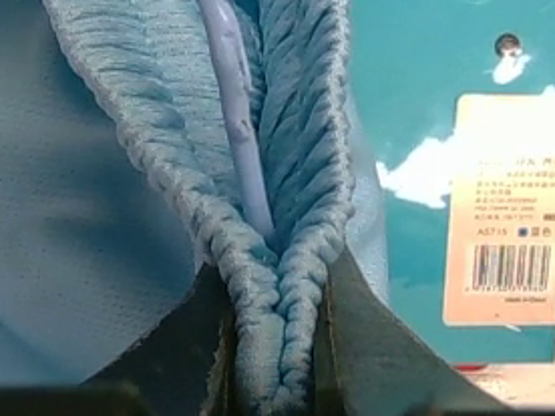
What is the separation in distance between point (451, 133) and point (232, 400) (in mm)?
194

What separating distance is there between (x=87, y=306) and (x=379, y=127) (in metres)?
0.117

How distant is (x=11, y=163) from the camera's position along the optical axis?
175 mm

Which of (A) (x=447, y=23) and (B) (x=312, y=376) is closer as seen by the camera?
(B) (x=312, y=376)

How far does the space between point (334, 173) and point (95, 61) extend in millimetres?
50

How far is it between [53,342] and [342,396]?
11.8 centimetres

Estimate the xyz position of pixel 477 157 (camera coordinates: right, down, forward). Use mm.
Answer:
(65, -17, 256)

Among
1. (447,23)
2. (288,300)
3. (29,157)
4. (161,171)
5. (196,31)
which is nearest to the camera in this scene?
(288,300)

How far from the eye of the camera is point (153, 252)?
0.170m

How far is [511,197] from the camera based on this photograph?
26.0cm

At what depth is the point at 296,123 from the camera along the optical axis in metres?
0.138

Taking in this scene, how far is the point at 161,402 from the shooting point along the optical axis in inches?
2.89

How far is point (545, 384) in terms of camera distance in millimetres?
307

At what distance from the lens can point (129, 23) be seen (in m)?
0.150

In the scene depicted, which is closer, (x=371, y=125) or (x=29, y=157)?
(x=29, y=157)

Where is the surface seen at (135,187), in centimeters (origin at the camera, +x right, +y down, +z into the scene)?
(-3.1, -0.5, 17.2)

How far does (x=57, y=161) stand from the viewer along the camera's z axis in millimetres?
175

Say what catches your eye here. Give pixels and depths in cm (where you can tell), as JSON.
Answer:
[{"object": "hanger", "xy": [206, 5]}, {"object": "white barcode label", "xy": [509, 208], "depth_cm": 26.1}]
